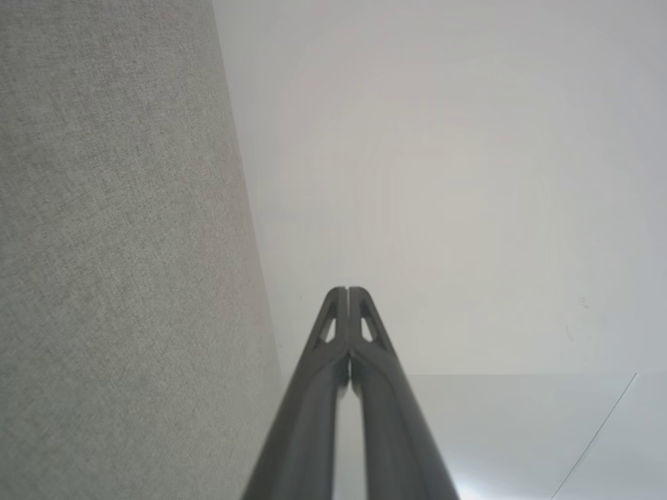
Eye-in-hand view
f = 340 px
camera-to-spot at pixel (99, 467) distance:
7 in
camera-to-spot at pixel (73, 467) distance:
6 in
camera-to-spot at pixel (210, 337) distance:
11 in
